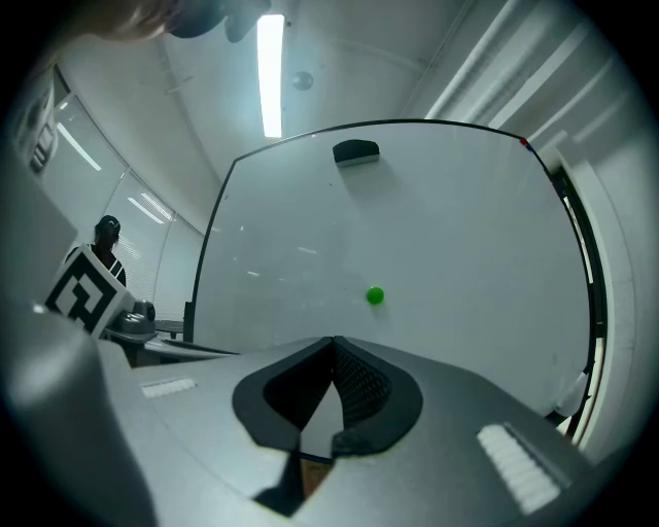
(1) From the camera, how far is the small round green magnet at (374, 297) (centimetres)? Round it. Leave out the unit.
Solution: 26
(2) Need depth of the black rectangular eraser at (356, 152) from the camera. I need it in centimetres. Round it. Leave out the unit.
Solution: 33
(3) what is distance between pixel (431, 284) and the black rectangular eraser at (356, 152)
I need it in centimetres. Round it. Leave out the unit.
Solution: 34
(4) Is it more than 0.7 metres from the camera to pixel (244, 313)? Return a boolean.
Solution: False
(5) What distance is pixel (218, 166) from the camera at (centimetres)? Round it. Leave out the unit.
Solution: 237
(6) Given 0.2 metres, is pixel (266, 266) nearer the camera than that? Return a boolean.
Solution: False
